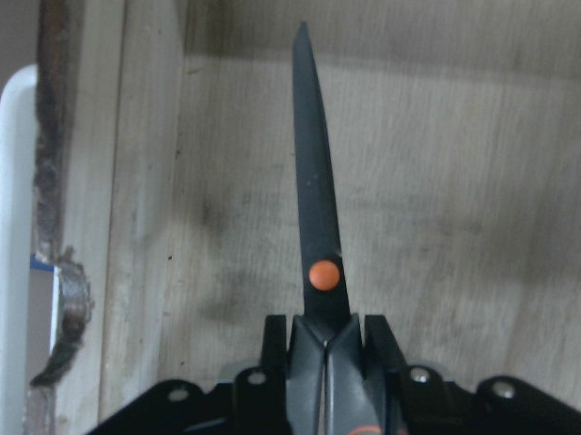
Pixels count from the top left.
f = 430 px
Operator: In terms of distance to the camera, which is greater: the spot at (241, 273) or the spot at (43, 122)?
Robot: The spot at (241, 273) is further away.
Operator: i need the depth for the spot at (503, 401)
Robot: Approximately 4 inches.
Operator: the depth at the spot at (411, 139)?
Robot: About 7 inches.
